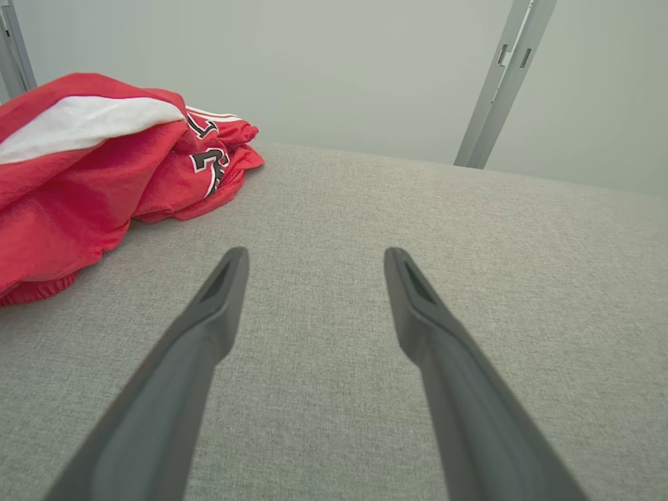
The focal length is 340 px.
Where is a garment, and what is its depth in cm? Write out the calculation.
Position in the image: (43, 194)
Edge pixels: (13, 99), (99, 260)
Size in the image = √((99 − 13)² + (260 − 99)²) = 183 px
Real size ≈ 12.0 cm
Depth = focal length × real size ÷ size in the image = 340 × 12.0 ÷ 183 = 22.3 cm
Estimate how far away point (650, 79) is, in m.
0.633
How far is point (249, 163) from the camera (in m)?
0.376
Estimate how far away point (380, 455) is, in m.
0.179
